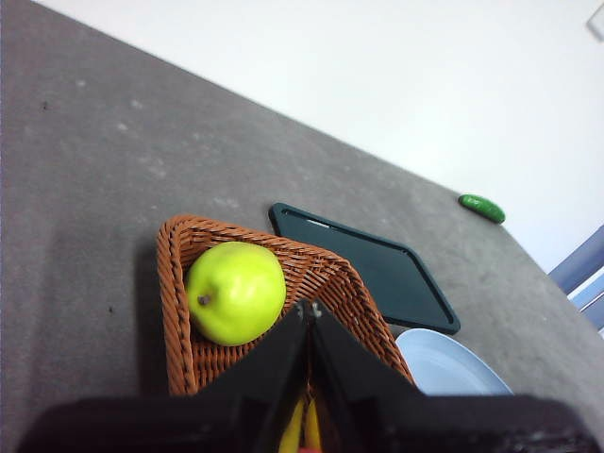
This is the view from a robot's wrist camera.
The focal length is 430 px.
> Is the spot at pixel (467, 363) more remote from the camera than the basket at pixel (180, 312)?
Yes
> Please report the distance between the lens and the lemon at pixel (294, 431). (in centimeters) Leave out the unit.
10.3
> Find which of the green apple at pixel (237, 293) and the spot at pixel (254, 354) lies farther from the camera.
green apple at pixel (237, 293)
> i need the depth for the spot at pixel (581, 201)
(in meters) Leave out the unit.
1.260
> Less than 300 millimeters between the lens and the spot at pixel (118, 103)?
No
